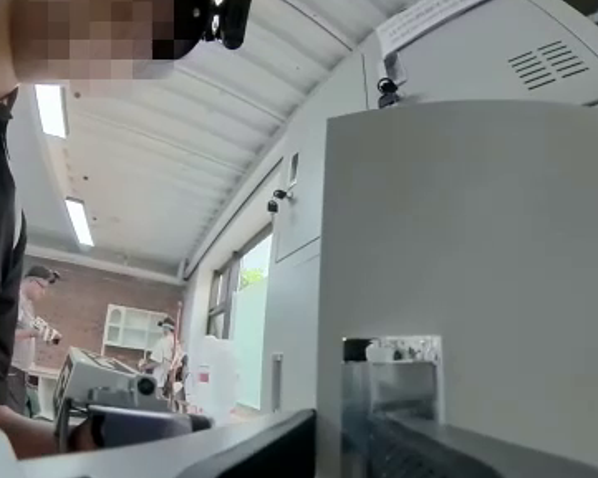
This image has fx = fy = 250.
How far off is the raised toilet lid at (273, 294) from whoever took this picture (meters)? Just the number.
no raised toilet lid in this image

